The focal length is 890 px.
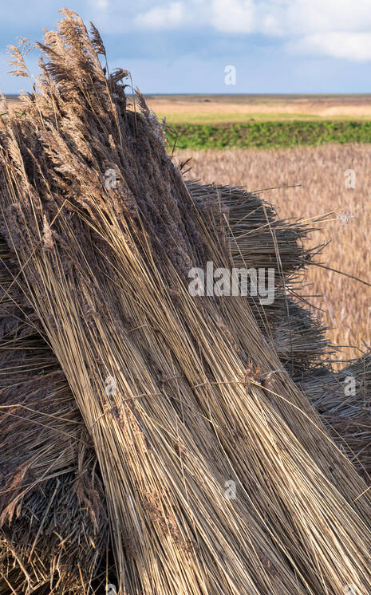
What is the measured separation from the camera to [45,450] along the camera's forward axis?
108 inches

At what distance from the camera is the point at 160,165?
3159 millimetres

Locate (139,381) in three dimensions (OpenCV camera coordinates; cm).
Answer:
(-15, 27, 281)

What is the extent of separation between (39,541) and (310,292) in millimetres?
5766

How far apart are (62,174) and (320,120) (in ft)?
194

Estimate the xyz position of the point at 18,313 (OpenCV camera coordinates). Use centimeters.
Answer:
(-56, 5, 301)

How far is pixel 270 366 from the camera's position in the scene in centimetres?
301

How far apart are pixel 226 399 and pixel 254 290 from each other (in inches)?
24.1

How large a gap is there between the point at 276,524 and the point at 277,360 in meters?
0.58

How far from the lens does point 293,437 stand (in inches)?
111

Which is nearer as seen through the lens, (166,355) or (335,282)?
(166,355)

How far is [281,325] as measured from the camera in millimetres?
3690

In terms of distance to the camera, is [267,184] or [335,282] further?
[267,184]

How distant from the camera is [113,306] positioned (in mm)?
2930

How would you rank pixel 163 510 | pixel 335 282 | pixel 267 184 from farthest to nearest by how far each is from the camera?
1. pixel 267 184
2. pixel 335 282
3. pixel 163 510

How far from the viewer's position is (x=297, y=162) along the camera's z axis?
68.0 ft

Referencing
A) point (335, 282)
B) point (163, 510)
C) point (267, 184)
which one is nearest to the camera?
point (163, 510)

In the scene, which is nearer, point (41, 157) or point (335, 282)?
point (41, 157)

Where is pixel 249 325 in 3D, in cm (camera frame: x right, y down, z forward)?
(22, 10, 306)

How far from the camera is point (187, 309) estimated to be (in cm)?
294

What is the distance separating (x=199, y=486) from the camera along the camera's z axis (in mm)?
2692

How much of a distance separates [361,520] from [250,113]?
255 feet

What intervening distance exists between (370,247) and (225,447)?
744cm
